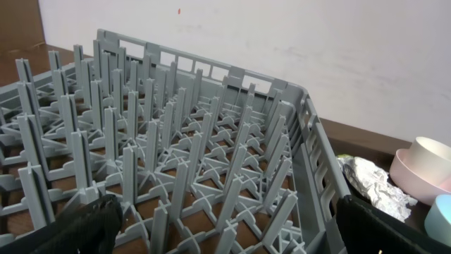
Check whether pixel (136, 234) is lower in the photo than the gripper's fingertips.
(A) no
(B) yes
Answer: (B) yes
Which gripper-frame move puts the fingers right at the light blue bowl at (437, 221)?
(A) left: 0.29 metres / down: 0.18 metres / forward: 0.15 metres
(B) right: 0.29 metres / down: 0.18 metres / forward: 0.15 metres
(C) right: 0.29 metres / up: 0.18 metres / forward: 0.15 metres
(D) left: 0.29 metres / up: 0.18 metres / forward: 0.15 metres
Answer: (B) right: 0.29 metres / down: 0.18 metres / forward: 0.15 metres
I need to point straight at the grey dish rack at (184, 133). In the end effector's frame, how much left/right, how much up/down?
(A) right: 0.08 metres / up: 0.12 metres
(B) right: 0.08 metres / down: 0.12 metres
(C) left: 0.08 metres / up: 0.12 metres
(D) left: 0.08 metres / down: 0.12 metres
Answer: (D) left: 0.08 metres / down: 0.12 metres
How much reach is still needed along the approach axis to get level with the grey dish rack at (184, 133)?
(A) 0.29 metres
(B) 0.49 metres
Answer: (A) 0.29 metres
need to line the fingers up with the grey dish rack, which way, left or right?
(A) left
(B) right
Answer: (A) left
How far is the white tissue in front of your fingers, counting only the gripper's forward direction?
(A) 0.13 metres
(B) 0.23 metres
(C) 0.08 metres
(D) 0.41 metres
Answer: (B) 0.23 metres
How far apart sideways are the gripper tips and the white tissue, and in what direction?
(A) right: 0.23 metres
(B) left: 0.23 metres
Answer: (A) right: 0.23 metres
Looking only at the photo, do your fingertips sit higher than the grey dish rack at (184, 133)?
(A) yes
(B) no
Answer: (B) no
